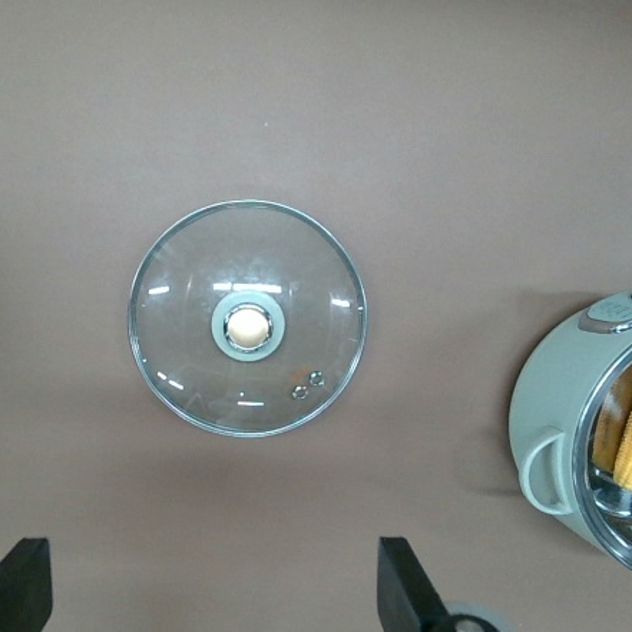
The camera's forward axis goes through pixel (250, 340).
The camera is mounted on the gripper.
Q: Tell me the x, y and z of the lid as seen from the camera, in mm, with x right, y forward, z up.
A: [-2, 521, 19]
